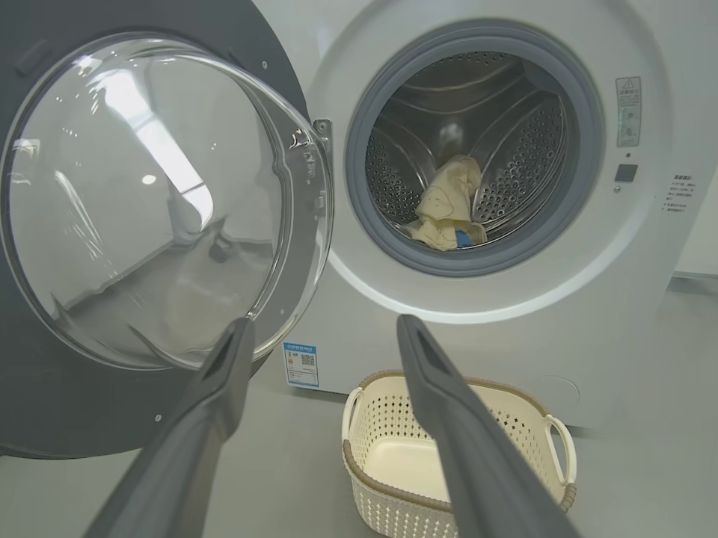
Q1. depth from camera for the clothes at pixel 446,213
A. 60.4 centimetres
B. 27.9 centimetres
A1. A

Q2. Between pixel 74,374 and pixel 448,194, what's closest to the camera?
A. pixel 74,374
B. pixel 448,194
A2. A

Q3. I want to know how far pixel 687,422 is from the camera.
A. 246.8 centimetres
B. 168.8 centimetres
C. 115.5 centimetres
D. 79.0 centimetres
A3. D

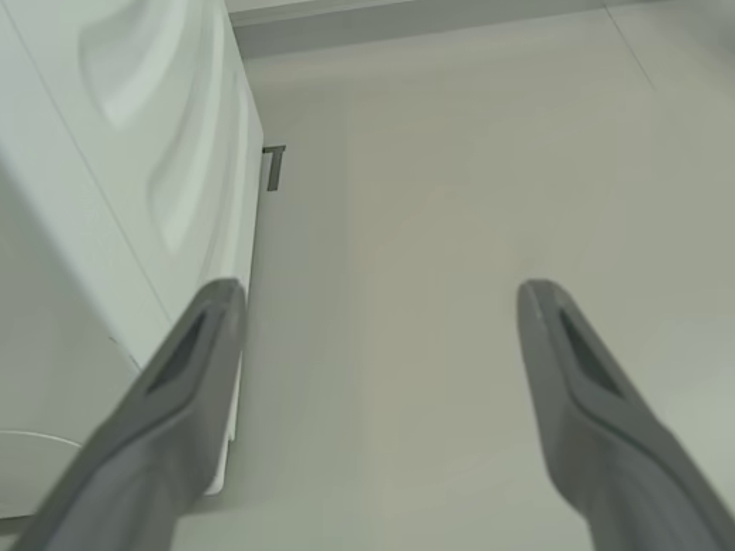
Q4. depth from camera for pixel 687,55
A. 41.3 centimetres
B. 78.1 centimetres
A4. B

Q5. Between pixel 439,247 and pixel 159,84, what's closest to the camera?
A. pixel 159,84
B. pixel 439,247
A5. A

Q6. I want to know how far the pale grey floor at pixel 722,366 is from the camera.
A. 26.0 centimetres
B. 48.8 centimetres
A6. B

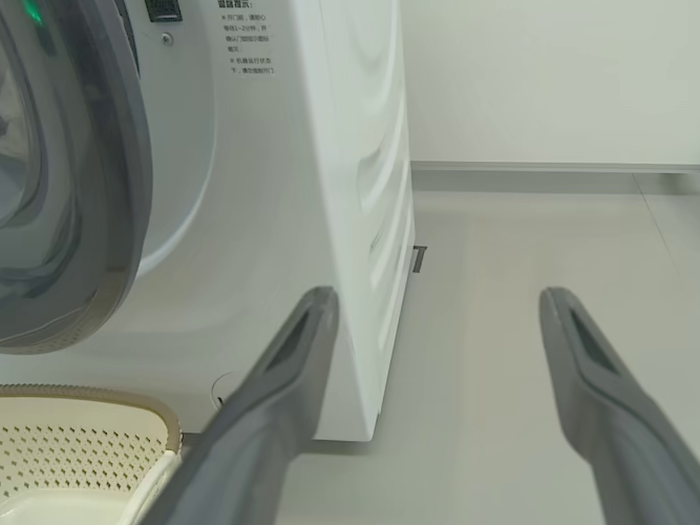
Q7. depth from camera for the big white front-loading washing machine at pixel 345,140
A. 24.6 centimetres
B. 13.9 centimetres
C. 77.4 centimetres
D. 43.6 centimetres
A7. D

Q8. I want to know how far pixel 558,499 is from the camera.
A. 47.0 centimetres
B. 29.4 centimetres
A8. A

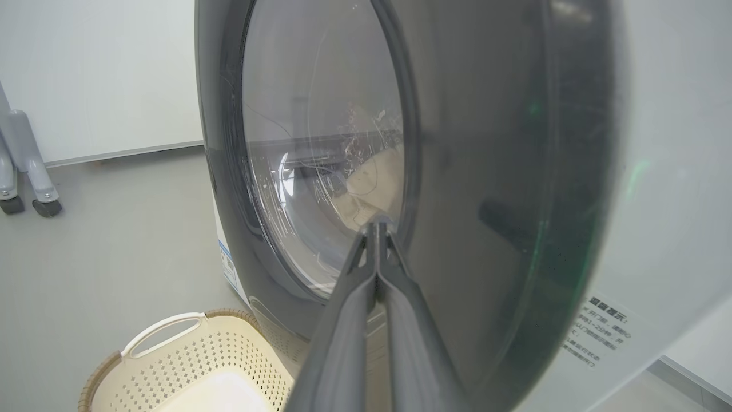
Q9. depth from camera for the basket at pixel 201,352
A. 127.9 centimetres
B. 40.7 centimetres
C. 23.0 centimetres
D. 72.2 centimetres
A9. B

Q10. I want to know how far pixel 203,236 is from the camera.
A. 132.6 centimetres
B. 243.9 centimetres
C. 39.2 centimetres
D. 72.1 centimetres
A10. D

